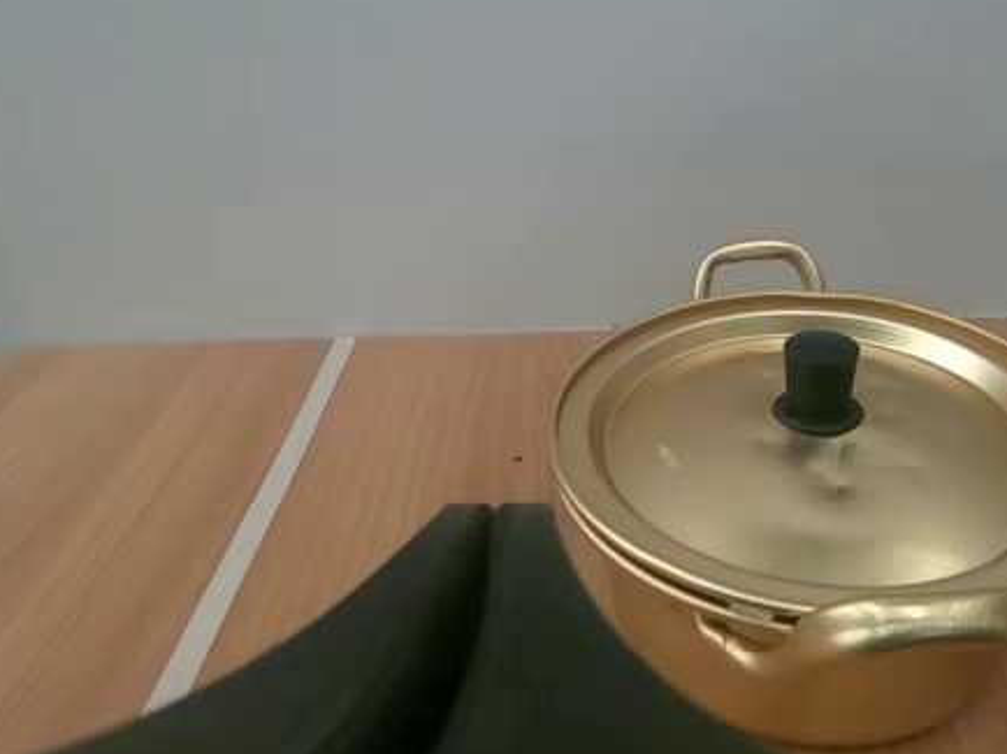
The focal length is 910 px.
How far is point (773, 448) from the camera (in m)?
0.270
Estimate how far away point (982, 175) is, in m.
0.455
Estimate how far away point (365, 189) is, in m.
0.464
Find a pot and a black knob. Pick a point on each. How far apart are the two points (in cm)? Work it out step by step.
Pot: at (827, 497), depth ≈ 25.2 cm
Black knob: at (817, 404), depth ≈ 27.4 cm
Difference across the image ≈ 2.4 cm
Depth difference = 27.4 - 25.2 = 2.2 cm
Straight-line distance = sqrt(difference across the image^2 + depth difference^2) = sqrt(2.4^2 + 2.2^2) = 3.3 cm
